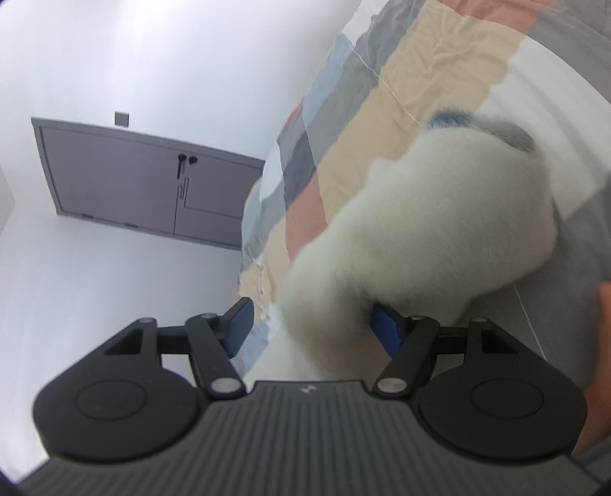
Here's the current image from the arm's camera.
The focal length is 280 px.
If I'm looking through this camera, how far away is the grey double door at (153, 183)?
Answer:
~61.6 inches
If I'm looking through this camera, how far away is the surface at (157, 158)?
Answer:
~55.7 inches
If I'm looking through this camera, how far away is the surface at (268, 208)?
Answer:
~34.0 inches
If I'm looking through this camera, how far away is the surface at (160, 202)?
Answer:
~67.3 inches
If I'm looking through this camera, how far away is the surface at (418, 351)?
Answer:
~2.8 inches
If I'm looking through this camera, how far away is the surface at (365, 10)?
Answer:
~19.6 inches
